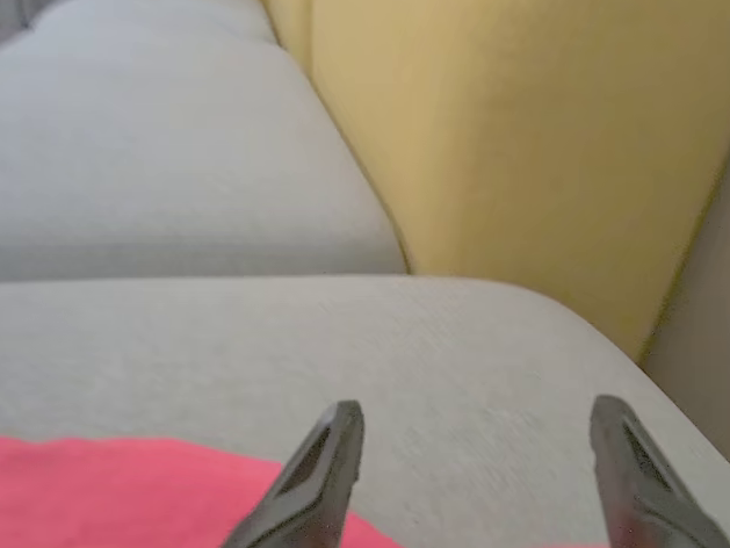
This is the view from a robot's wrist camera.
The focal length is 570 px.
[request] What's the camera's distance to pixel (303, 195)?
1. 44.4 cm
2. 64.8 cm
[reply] 2. 64.8 cm
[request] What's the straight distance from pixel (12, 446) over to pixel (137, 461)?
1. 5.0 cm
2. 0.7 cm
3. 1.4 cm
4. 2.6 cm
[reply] 1. 5.0 cm
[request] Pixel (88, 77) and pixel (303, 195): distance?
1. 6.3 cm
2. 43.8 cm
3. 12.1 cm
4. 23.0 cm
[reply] 2. 43.8 cm
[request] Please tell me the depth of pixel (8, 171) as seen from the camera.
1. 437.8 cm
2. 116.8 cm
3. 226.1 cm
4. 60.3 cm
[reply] 4. 60.3 cm
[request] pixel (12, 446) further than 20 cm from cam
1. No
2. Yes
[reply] 2. Yes
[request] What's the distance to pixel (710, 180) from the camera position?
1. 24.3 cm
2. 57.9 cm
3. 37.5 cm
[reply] 2. 57.9 cm
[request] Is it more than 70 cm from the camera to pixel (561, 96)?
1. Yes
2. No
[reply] 2. No
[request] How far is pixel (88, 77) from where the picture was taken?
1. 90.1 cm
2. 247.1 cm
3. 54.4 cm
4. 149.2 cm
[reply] 1. 90.1 cm
